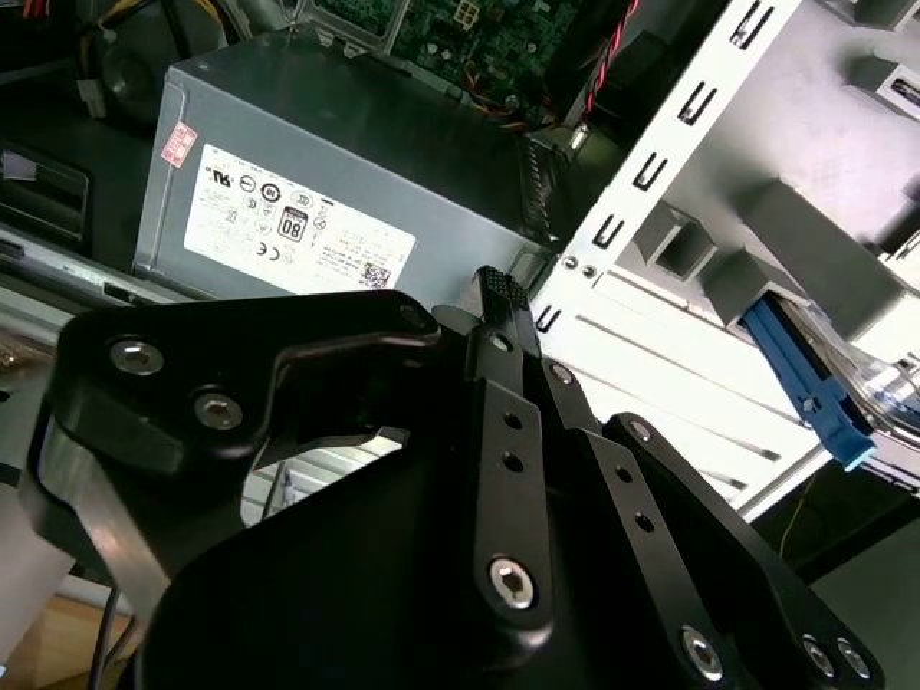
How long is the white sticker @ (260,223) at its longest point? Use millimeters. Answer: 76 mm
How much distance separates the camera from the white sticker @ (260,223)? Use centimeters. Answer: 20.3 cm
